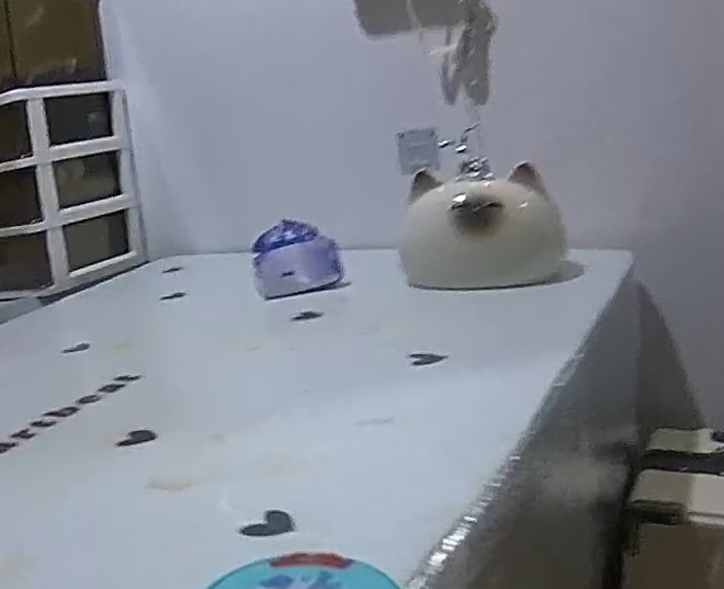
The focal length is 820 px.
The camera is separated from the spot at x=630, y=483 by 87.9cm.
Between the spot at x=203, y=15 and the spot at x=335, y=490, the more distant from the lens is the spot at x=203, y=15.
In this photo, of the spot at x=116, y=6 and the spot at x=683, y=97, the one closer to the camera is the spot at x=683, y=97.
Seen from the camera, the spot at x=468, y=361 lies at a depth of 61.2cm.
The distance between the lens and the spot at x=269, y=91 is 110.9cm.
